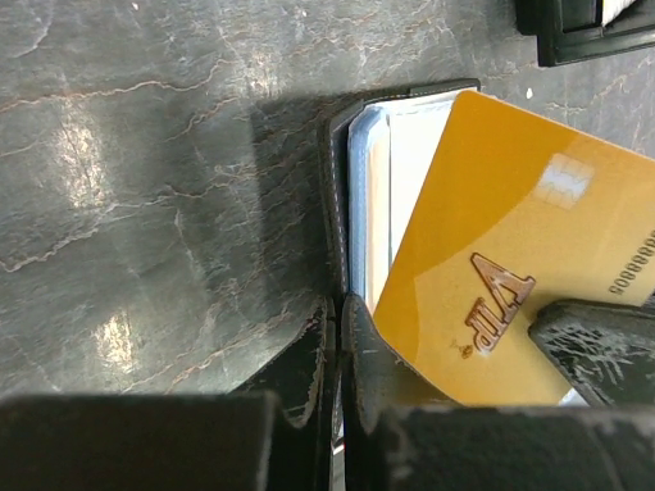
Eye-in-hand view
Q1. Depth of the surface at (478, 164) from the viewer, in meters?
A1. Somewhere near 0.129 meters.

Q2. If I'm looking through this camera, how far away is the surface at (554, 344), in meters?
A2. 0.117 meters, roughly.

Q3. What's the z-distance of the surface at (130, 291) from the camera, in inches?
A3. Roughly 5.9 inches.

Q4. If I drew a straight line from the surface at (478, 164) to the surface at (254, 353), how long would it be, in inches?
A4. Close to 4.3 inches.

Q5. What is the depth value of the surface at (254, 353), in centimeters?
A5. Estimated at 18.8 centimeters.

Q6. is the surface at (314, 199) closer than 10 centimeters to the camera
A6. No

